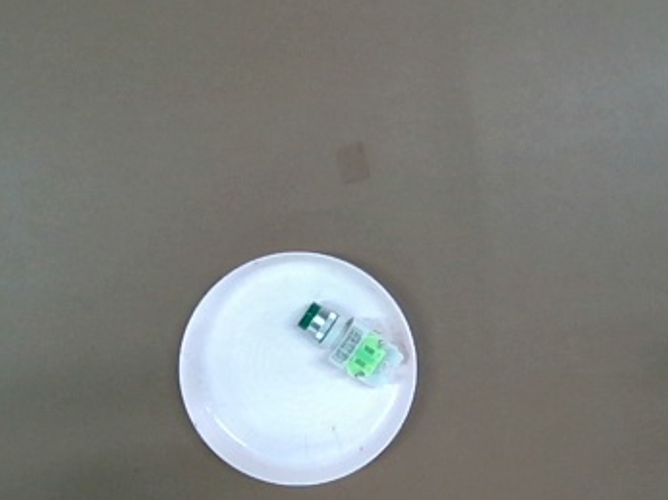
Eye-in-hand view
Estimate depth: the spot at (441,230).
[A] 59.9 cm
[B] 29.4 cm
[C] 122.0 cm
[A]
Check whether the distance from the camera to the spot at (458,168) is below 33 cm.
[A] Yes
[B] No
[B]
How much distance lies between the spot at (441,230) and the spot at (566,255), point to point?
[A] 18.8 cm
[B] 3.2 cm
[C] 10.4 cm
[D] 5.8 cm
[C]
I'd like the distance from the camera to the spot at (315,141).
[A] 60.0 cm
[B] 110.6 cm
[A]
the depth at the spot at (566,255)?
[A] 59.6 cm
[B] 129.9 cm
[A]
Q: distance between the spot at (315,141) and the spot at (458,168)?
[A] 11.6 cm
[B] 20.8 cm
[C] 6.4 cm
[A]
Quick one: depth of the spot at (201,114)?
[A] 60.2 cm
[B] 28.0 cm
[A]
